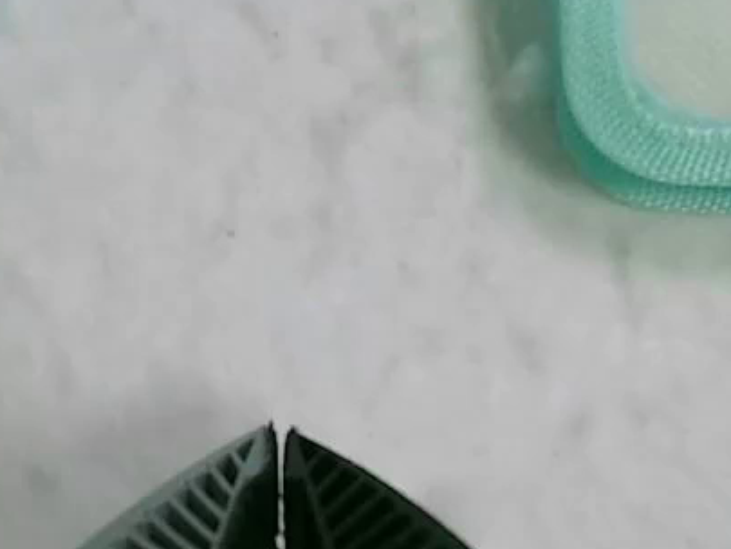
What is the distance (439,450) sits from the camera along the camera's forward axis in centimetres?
14.3

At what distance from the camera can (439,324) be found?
14.7cm

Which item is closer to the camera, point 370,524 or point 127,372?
point 370,524

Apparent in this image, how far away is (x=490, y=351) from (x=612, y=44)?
0.056 meters

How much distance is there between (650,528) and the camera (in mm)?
139

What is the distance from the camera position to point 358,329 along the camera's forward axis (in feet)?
0.485

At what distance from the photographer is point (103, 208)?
0.155 metres

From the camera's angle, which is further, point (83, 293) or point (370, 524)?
point (83, 293)

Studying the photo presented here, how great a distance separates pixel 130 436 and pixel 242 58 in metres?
0.075

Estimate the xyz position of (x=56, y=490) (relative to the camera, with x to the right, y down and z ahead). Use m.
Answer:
(-0.056, 0.039, 0.144)

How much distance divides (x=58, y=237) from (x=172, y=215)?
0.022m

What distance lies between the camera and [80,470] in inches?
5.71

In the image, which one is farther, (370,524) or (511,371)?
(511,371)

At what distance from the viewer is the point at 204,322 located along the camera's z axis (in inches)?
5.88

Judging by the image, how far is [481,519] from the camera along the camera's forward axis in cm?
14.0

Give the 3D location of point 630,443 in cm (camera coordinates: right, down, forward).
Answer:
(4.5, 2.9, 14.2)

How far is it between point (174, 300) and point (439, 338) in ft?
0.163

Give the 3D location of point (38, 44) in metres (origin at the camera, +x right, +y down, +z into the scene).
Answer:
(-0.066, -0.046, 0.162)

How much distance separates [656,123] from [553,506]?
0.219 ft

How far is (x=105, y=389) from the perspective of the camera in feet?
0.485

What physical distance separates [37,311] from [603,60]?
0.366 feet
